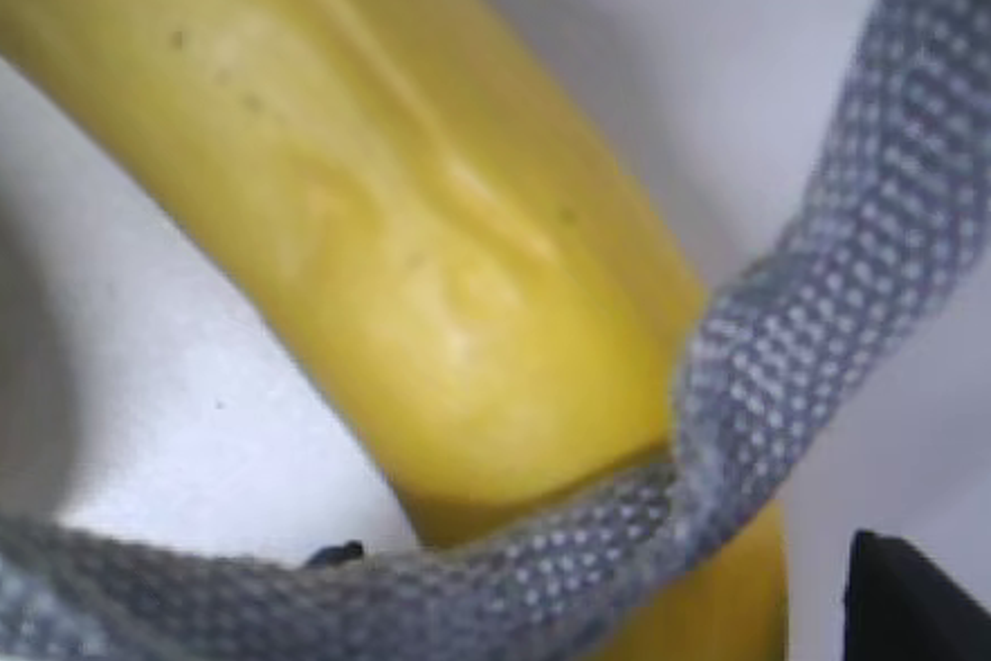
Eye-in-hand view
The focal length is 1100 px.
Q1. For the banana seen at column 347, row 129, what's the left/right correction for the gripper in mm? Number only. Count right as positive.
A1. -22

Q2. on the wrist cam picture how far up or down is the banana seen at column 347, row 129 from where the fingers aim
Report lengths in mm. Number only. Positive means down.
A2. -54

